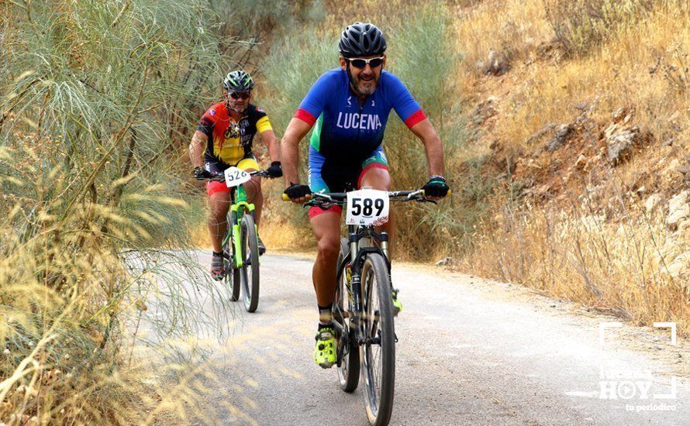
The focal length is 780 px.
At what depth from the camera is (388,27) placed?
19000mm

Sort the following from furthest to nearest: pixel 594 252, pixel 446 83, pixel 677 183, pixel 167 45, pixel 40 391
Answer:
pixel 446 83, pixel 677 183, pixel 594 252, pixel 167 45, pixel 40 391

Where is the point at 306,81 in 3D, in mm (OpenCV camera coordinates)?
(-800, -2740, 16344)

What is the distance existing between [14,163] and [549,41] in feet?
59.7

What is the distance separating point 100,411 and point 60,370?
1.96 ft

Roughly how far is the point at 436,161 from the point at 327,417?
1.76m

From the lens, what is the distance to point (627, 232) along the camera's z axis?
8.57m

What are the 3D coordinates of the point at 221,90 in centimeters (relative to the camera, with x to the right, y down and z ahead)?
(-97, -97, 617)

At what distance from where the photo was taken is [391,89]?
17.3 ft

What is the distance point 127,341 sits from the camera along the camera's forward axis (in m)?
4.36

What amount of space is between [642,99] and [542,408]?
34.6 ft

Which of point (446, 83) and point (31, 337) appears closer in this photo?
point (31, 337)

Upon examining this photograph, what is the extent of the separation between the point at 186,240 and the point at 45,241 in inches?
44.8

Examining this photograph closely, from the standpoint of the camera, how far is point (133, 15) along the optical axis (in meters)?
4.86

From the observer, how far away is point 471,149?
16.5m

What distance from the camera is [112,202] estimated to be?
174 inches

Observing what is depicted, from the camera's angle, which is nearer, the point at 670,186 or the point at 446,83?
the point at 670,186

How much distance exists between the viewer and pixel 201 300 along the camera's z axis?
8.62 metres

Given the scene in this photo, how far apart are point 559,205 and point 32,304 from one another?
36.5 ft

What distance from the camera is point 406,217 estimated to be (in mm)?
14570

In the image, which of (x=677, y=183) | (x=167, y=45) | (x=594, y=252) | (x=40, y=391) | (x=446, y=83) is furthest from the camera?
(x=446, y=83)

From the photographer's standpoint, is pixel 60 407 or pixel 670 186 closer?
pixel 60 407

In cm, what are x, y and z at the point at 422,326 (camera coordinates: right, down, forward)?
(71, 103, 711)
